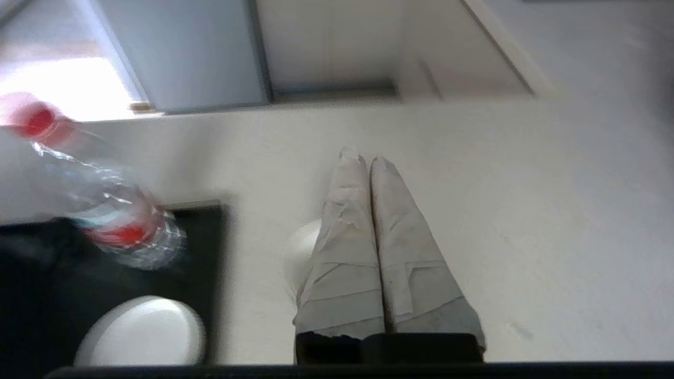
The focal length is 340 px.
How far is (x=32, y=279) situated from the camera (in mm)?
369

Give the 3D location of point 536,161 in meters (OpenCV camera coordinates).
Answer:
(0.279, -0.042, 0.477)

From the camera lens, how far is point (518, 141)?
1.647 ft

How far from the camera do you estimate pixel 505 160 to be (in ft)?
1.57

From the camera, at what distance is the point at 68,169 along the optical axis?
0.906ft

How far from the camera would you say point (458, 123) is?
1.742 feet

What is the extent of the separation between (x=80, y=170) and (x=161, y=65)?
1.64 m

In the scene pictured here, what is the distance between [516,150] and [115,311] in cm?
53.9

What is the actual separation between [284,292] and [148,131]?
0.35 meters

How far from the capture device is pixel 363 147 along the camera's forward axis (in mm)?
503

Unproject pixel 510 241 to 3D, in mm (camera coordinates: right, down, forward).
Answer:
(201, 59, 397)

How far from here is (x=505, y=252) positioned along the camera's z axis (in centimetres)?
38.9

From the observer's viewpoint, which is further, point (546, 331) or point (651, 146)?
point (651, 146)

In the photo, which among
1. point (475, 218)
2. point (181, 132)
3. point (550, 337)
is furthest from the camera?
point (181, 132)

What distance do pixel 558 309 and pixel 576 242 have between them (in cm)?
9.3

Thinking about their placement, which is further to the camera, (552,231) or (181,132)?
(181,132)

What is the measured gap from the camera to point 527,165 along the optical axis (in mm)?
473

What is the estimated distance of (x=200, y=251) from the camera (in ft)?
1.29

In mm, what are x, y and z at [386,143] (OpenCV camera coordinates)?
(72, -71, 507)

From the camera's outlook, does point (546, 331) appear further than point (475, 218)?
No

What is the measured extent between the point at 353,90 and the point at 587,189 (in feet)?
4.80

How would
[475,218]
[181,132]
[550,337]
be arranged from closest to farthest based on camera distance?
[550,337], [475,218], [181,132]

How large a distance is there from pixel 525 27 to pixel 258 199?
26.85 inches
